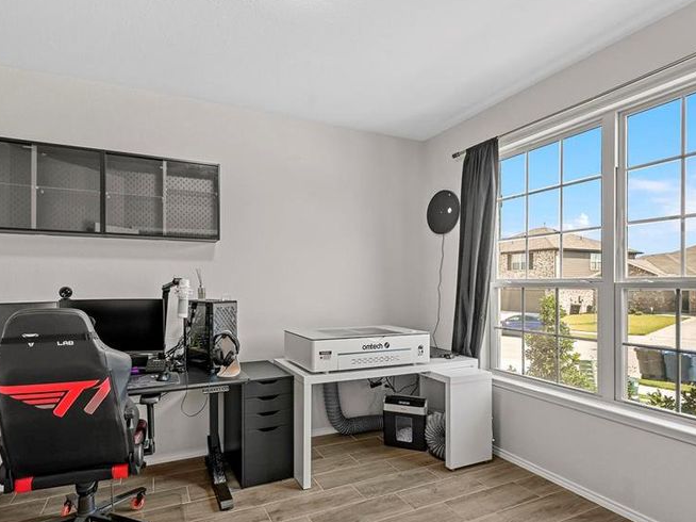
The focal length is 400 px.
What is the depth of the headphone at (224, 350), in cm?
252.5
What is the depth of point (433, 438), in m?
2.996
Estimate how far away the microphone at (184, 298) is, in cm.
253.7
